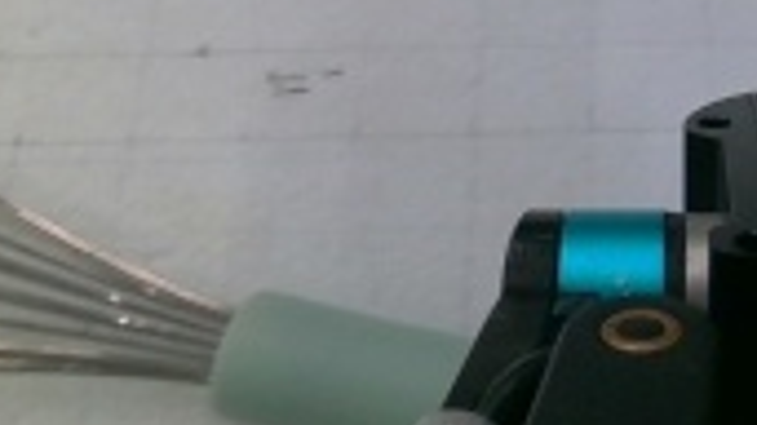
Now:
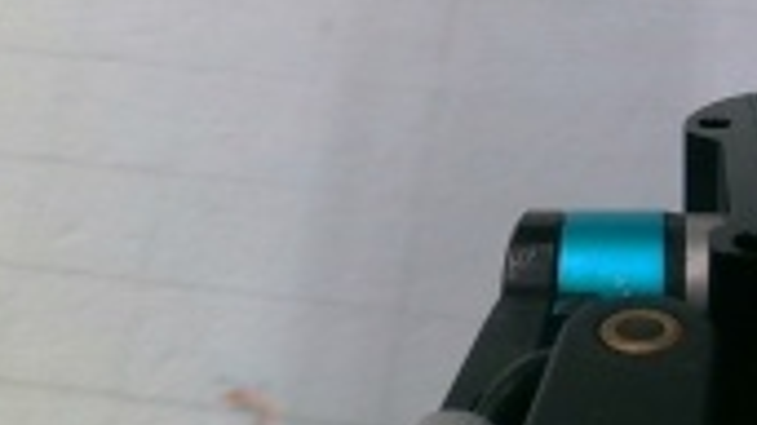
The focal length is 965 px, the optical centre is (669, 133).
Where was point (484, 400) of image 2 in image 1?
on the gripper
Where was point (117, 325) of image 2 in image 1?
out of view
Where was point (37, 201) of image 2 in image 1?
out of view
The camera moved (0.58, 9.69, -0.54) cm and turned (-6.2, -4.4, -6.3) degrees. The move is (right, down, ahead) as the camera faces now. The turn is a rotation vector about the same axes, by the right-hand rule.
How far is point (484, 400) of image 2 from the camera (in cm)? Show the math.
In image 1: it moves with the camera, so can't triangulate
Estimated depth ≈ 6.6 cm
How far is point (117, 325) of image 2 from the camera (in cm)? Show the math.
In image 1: out of view, so can't triangulate
Estimated depth ≈ 16.6 cm
